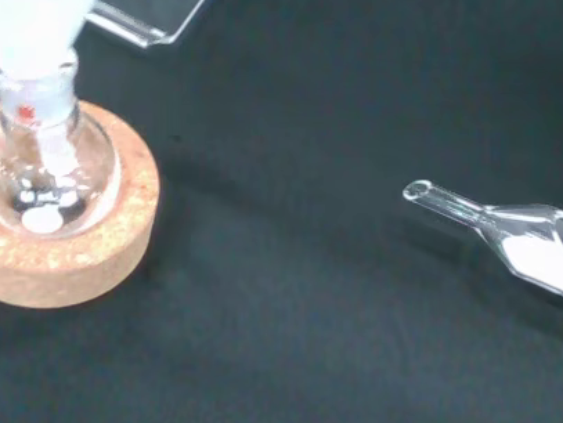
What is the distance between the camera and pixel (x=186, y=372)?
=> About 32.2 centimetres.
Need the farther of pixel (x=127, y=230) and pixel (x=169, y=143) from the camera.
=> That would be pixel (x=169, y=143).
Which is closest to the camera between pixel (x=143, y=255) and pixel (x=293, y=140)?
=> Closer: pixel (x=143, y=255)
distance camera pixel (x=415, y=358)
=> It's roughly 34.7 centimetres from the lens.
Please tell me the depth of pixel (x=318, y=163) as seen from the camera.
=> About 39.2 centimetres from the camera.
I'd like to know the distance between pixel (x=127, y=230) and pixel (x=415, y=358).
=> Around 12.8 centimetres.
